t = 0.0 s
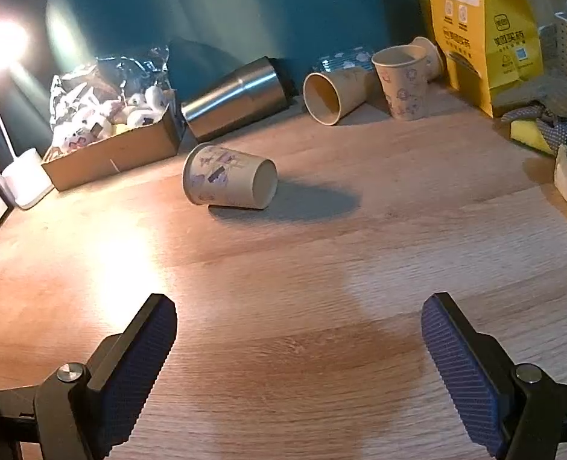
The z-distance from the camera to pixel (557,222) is 26 centimeters.
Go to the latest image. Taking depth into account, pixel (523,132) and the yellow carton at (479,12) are 14 centimeters apart.
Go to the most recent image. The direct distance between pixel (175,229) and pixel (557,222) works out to 39 centimeters.
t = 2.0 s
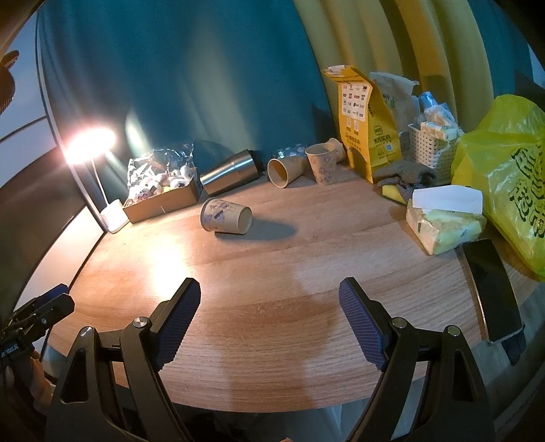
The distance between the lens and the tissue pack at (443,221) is 22 centimeters.
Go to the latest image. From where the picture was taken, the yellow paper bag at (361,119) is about 36 centimeters away.
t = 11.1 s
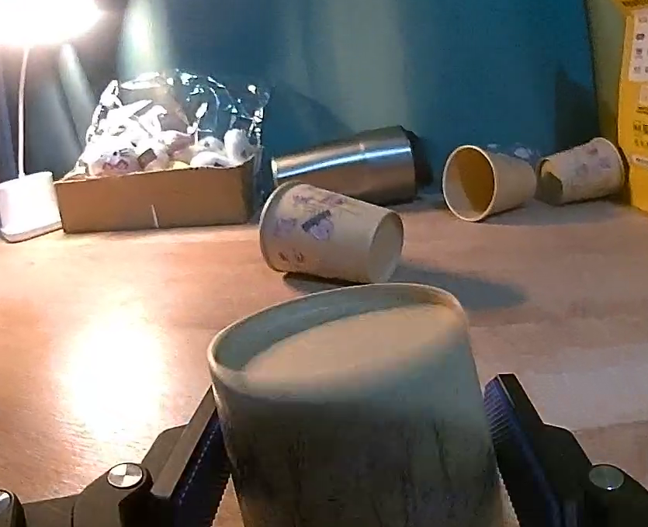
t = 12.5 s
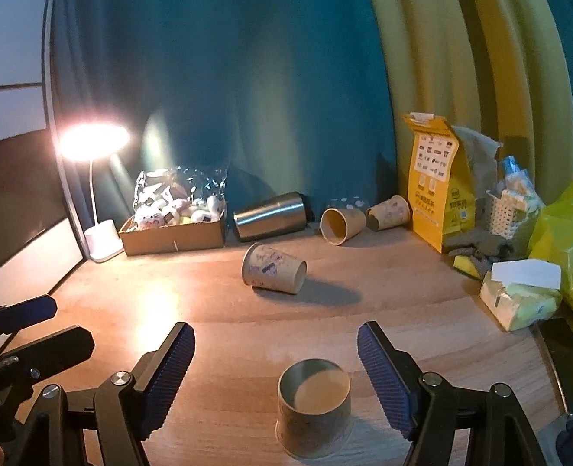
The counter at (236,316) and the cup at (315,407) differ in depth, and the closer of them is the cup.
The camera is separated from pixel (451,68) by 47 centimeters.
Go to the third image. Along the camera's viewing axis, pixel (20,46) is 52 centimeters out.
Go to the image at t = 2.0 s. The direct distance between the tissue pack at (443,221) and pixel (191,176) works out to 61 centimeters.
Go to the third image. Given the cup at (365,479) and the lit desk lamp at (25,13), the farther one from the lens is the lit desk lamp.
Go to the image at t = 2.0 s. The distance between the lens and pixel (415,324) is 18 centimeters.
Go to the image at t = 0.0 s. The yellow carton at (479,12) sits 31 centimeters from the camera.
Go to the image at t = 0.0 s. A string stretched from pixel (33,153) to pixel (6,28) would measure 25 centimeters.
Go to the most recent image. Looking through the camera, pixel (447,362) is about 25 centimeters away.
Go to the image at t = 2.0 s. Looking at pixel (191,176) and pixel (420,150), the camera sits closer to pixel (420,150).
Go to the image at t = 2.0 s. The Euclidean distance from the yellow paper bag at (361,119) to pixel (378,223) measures 22 centimeters.
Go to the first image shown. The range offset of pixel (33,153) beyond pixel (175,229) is 19 centimeters.
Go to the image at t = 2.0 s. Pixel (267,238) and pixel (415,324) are 28 centimeters apart.
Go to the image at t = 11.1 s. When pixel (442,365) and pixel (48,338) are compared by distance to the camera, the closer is pixel (442,365).
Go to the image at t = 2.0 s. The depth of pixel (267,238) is 38 centimeters.
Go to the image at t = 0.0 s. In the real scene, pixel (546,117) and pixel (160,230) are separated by 44 centimeters, point to point.
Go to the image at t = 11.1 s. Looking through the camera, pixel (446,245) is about 39 centimeters away.
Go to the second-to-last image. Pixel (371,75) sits 56 centimeters from the camera.
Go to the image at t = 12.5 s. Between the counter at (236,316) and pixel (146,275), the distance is 24 centimeters.
